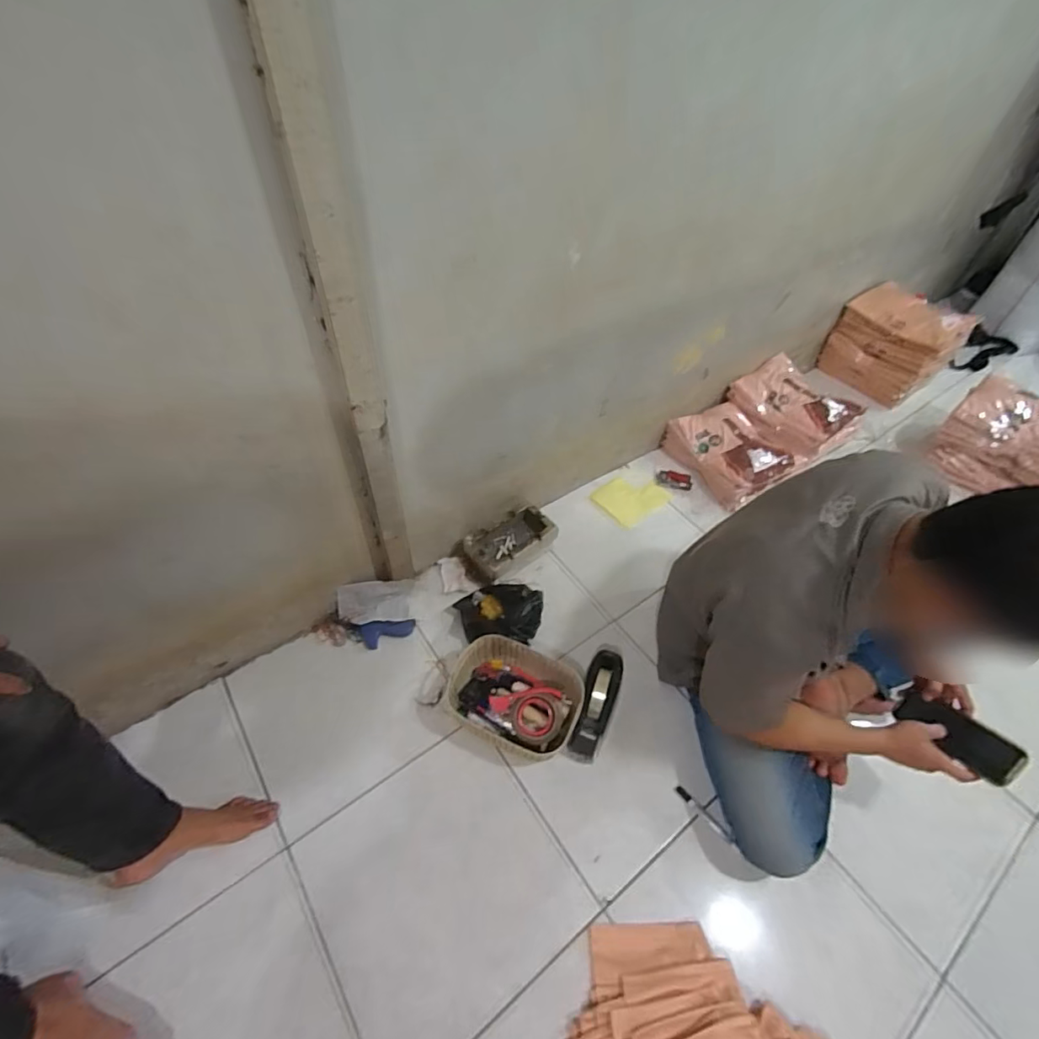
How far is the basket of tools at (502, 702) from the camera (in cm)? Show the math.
Edges: (447, 675), (574, 725)
Real size across the view ~ 28.2 cm
Apparent size = sqrt((574 - 447)**2 + (725 - 675)**2) = 136 px
Focal length ~ 510 px
Distance = focal length * real size / apparent size = 510 * 28.2 / 136 = 105.8 cm
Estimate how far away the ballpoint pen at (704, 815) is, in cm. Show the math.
Edges: (675, 786), (735, 843)
Real size across the view ~ 15.8 cm
Apparent size = sqrt((735 - 675)**2 + (843 - 786)**2) = 83 px
Distance = focal length * real size / apparent size = 510 * 15.8 / 83 = 97.1 cm
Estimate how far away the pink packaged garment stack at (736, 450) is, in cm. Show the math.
Edges: (676, 418), (757, 494)
Real size across the view ~ 33.9 cm
Apparent size = sqrt((757 - 676)**2 + (494 - 418)**2) = 111 px
Distance = focal length * real size / apparent size = 510 * 33.9 / 111 = 155.8 cm
